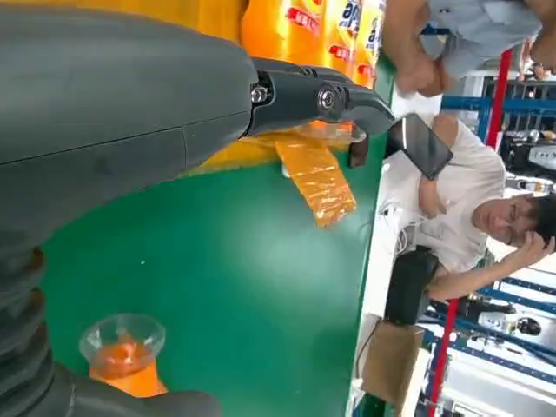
farther target (the spot at pixel column 358, row 28, the spot at pixel column 274, row 53) - the spot at pixel column 358, row 28
the spot at pixel column 434, row 243 to the spot at pixel column 358, row 28 straight line - 106.3 cm
3D distance between the spot at pixel column 274, row 53 and the spot at pixel column 382, row 82 - 43.4 cm
the spot at pixel column 434, row 243 distance from viewpoint - 132.0 cm
